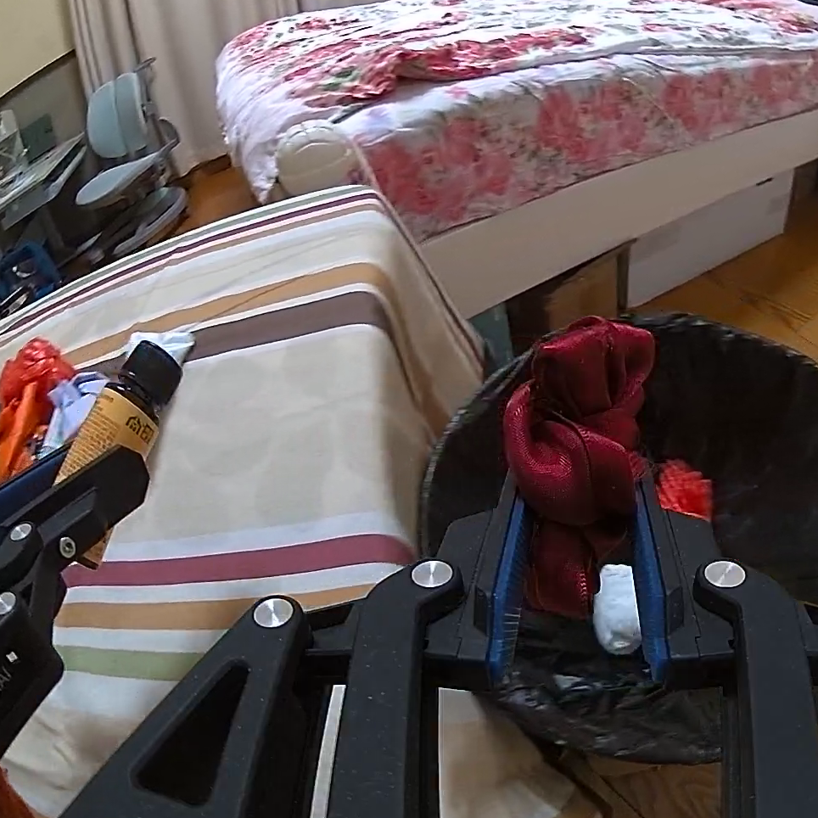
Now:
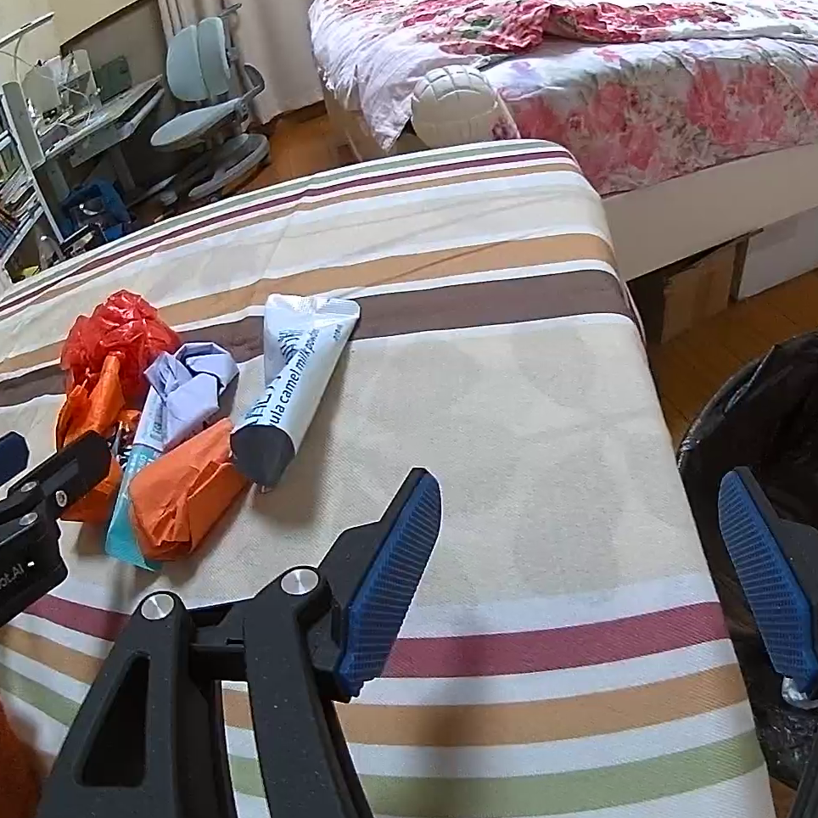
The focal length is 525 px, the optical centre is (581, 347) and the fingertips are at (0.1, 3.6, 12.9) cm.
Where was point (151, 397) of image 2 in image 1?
[55, 414]
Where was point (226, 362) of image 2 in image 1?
[103, 385]
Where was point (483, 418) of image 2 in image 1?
[258, 409]
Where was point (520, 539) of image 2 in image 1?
[262, 488]
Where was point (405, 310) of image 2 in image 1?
[225, 336]
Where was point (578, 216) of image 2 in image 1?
[361, 249]
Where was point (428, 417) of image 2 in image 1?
[225, 411]
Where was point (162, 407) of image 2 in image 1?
[61, 420]
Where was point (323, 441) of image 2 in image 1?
[161, 434]
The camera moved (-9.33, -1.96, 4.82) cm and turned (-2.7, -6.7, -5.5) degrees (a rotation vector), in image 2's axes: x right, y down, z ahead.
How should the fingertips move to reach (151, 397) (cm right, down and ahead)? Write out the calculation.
In image 1: (55, 414)
Lens distortion: too large to triangulate
Depth ≈ 16.4 cm
Right of the camera ≈ -18.0 cm
Down from the camera ≈ 2.1 cm
From the fingertips = (right, down, depth) − fingertips = (-18.0, 2.1, 16.4) − (0.1, 3.6, 12.9) = (-18.1, -1.5, 3.5) cm
Between the fingers? no
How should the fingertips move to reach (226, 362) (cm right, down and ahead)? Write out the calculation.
In image 1: (103, 385)
Lens distortion: too large to triangulate
Depth ≈ 18.4 cm
Right of the camera ≈ -15.0 cm
Down from the camera ≈ 0.7 cm
From the fingertips = (right, down, depth) − fingertips = (-15.0, 0.7, 18.4) − (0.1, 3.6, 12.9) = (-15.1, -2.9, 5.5) cm
Between the fingers? no
